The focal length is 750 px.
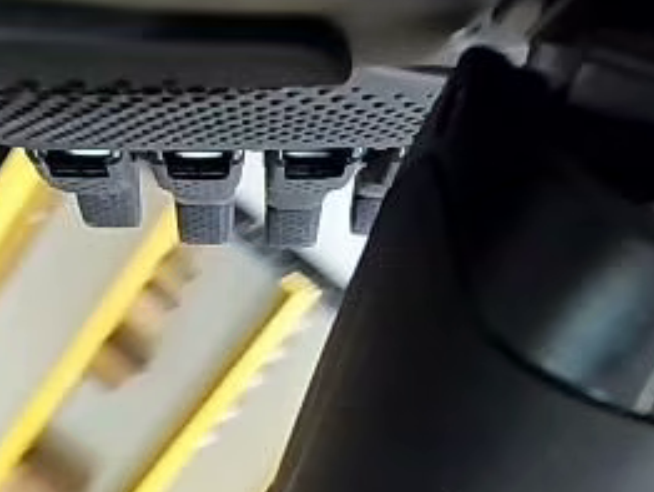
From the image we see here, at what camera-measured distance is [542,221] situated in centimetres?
5.4

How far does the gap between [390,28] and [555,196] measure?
0.059ft

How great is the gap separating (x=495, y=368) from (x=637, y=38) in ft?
0.081

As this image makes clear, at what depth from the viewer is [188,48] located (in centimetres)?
6.2

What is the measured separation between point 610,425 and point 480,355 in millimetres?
11

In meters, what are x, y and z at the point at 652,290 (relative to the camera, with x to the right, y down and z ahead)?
(0.022, 0.003, 0.054)

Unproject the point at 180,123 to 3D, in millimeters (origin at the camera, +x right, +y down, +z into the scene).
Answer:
(-17, -14, 89)

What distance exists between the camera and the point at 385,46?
0.062 m

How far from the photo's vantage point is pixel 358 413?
66 millimetres

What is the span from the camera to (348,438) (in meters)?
0.067

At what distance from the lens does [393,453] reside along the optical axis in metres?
0.064

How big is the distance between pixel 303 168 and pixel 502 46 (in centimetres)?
8.3

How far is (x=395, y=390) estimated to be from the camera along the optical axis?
63 millimetres

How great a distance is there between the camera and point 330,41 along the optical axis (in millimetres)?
61

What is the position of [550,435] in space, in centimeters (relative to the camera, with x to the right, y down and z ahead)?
(1.7, 1.4, 5.8)

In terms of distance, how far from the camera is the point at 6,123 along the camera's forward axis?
0.089 m
